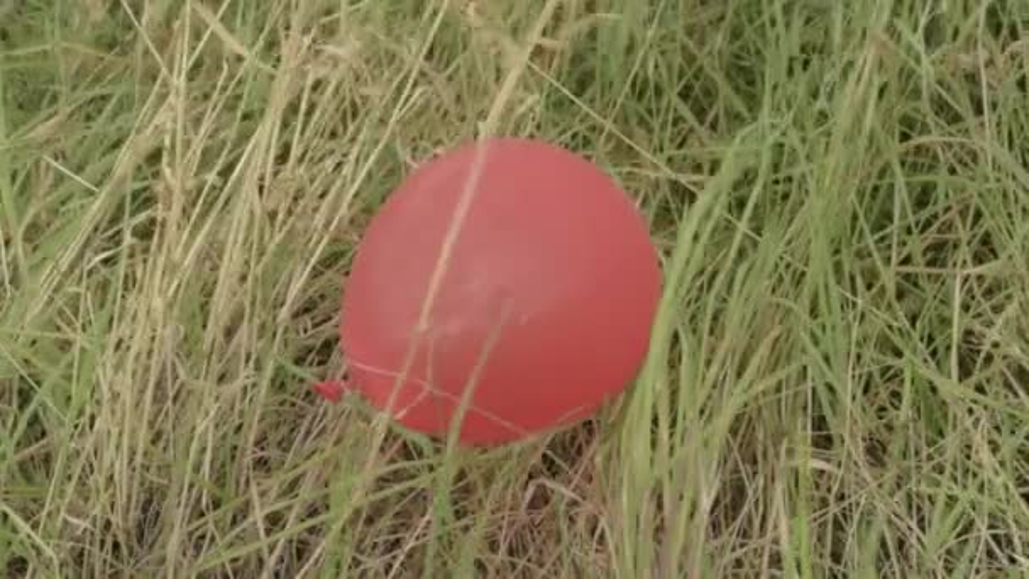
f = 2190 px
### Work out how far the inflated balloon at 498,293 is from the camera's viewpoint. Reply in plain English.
Estimated at 155cm.

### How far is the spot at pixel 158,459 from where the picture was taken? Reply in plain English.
Depth: 176cm.

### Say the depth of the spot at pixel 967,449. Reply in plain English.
Around 174cm.

